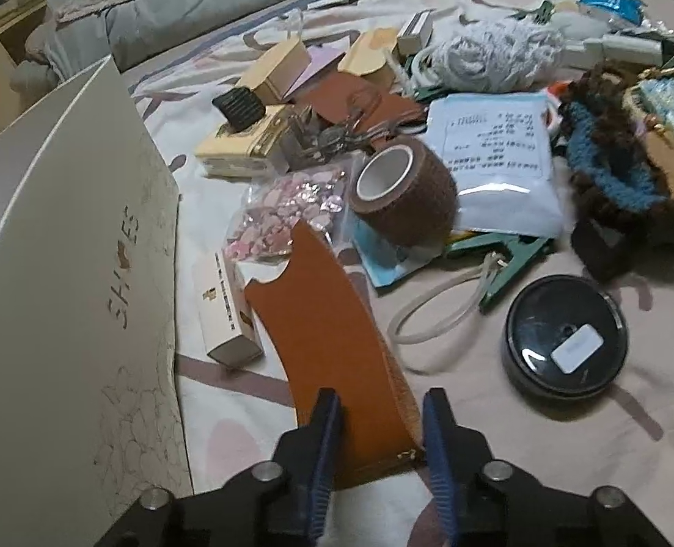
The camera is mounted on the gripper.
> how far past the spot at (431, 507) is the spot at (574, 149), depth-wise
2.8 cm.
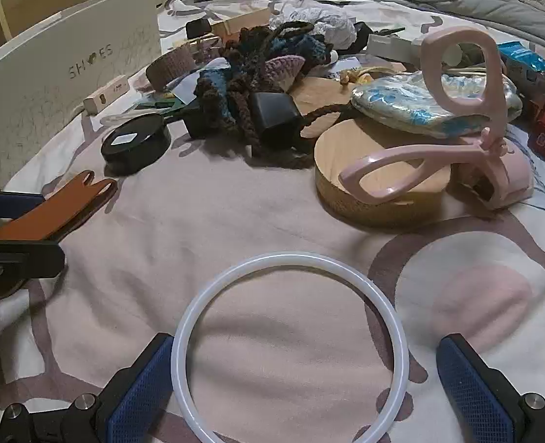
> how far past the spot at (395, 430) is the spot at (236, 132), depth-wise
9.2 cm.
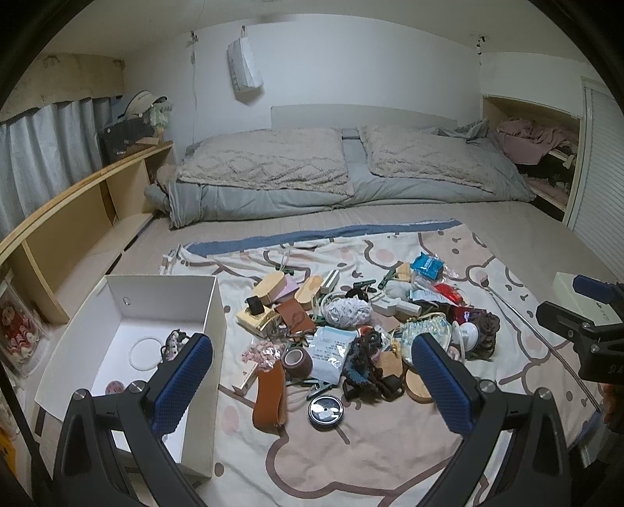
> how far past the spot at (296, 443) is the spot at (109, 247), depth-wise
40.1 cm.
